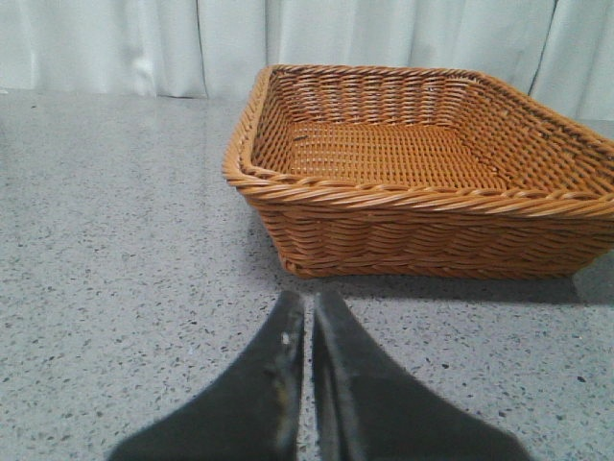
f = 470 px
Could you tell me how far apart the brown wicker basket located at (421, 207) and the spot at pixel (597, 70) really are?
21.8 inches.
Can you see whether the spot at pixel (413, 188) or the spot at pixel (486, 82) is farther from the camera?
The spot at pixel (486, 82).
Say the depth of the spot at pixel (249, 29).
23.3 inches.
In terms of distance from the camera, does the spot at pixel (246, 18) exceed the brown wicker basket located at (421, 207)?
Yes.
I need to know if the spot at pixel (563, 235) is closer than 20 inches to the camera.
Yes.
